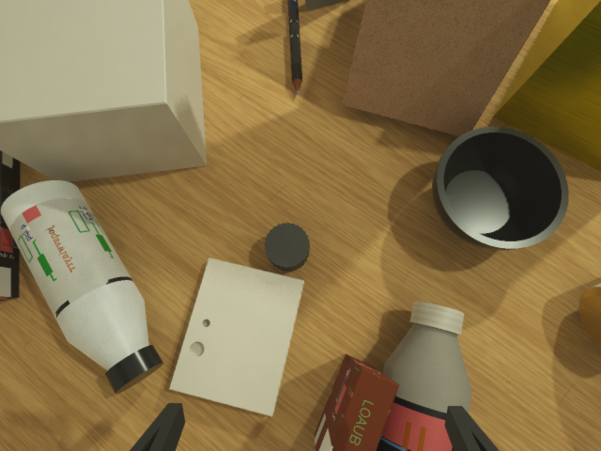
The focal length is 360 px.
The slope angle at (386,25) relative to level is 67 degrees.
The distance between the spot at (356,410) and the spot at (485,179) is 18.8 centimeters.
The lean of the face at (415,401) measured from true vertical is 64 degrees.
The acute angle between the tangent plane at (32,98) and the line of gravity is 90 degrees.
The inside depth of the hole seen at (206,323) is 0.6 centimeters.
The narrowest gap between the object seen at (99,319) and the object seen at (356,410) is 10.4 centimeters.
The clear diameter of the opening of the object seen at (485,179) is 7.4 centimeters.
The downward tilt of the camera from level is 75 degrees.
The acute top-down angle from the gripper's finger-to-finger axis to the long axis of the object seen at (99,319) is 54 degrees.
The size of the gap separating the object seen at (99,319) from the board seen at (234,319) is 0.8 centimeters.
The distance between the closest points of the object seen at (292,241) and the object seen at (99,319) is 8.5 centimeters.
